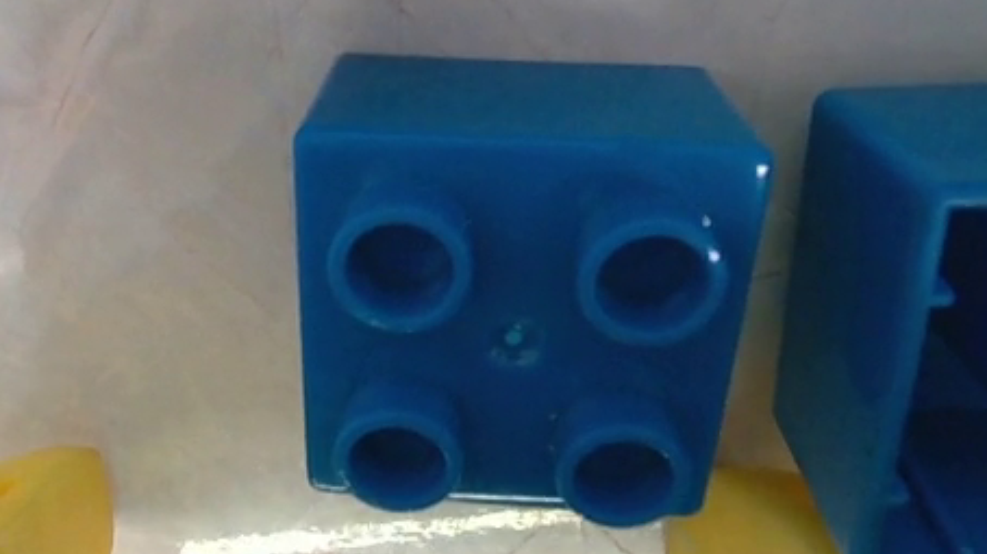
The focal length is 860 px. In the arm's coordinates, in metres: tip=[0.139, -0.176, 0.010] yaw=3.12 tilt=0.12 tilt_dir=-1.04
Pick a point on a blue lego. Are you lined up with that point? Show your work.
Blue lego: pixel (529, 277)
Where the gripper would land: (403, 490)
Offset right in the image ≈ 0.009 m
Offset up in the image ≈ 0.038 m
Image right, in the arm's axes = (cos(yaw), sin(yaw)) = (cos(3.12), sin(3.12)) = (-1.000, 0.022)
Image up, in the arm's axes = (-sin(yaw), cos(yaw)) = (-0.022, -1.000)
Move = offset right * image right + offset up * image up = 0.009 * (-1.000, 0.022) + 0.038 * (-0.022, -1.000) = (-0.010, -0.038) m
Goal = tip + move = (0.139, -0.176) + (-0.010, -0.038) = (0.129, -0.214) m
Distance to move = sqrt((-0.010)^2 + (-0.038)^2) = 0.039 m
Lined up (within 0.02 m)? 0.039 >= 0.02, so no
